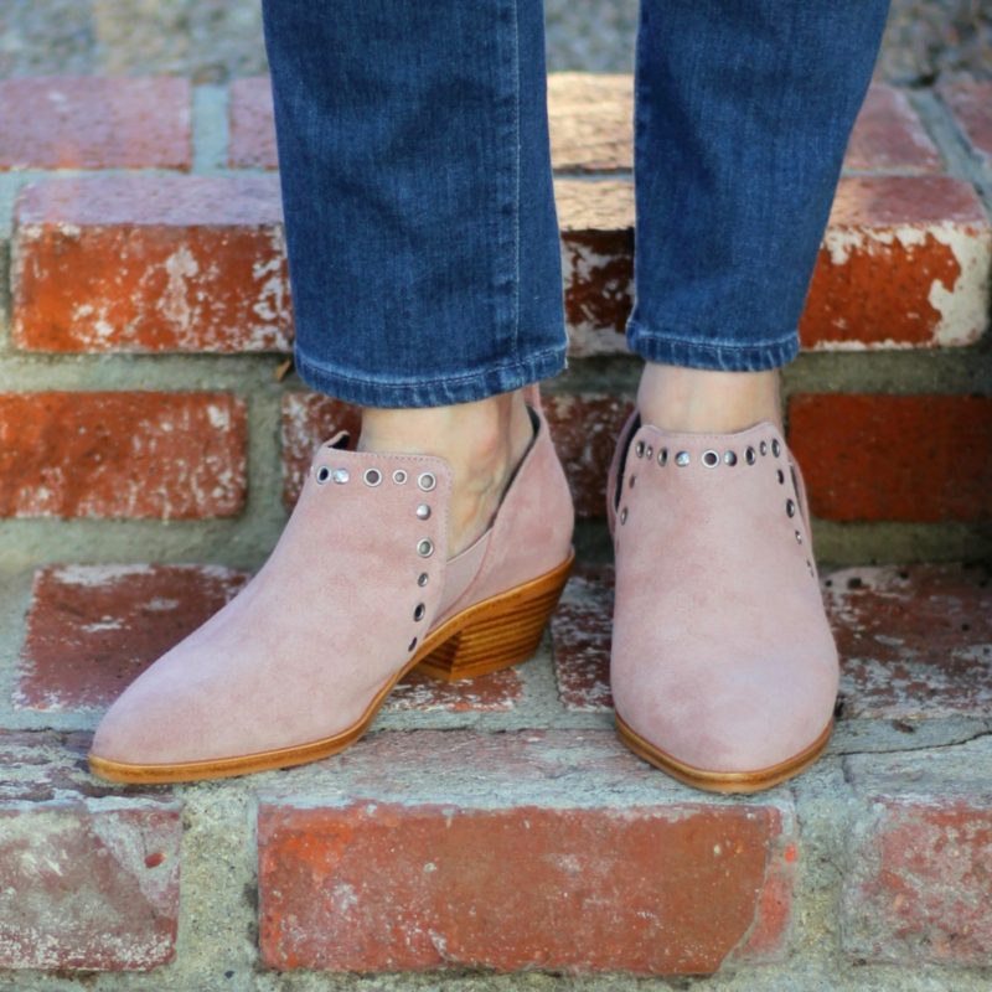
Prompt: The pink suede ankle boot at column 346, row 618 less wide than 200 millimeters? Answer in JSON.
Response: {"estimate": true}

Prompt: Compute the depth of the pink suede ankle boot at column 346, row 618 in camera coordinates. Give it in mm. Answer in JSON.
Response: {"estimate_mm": 922}

